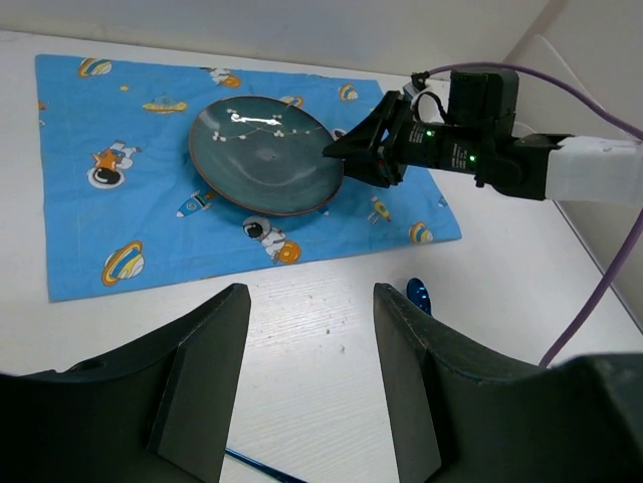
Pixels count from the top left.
Depth estimate for the point at <446, 297>, please. Use a full sentence.

The camera sees the point at <446, 297> at a depth of 55.3 cm.

Order the point at <357, 71> and the point at <456, 286> by distance to the camera: which is closest? Use a full sentence.

Measured from the camera, the closer of the point at <357, 71> and the point at <456, 286> is the point at <456, 286>.

Hey, which is nearer the camera, the point at <145, 396> or the placemat at <152, 236>? Use a full sentence.

Of the point at <145, 396> and the placemat at <152, 236>, the camera is closer to the point at <145, 396>.

When you look at this picture and think about how far things are from the camera, which would you say is nearer, the point at <232, 120> or the point at <462, 167>? Use a full sentence.

Between the point at <232, 120> and the point at <462, 167>, the one closer to the camera is the point at <462, 167>.

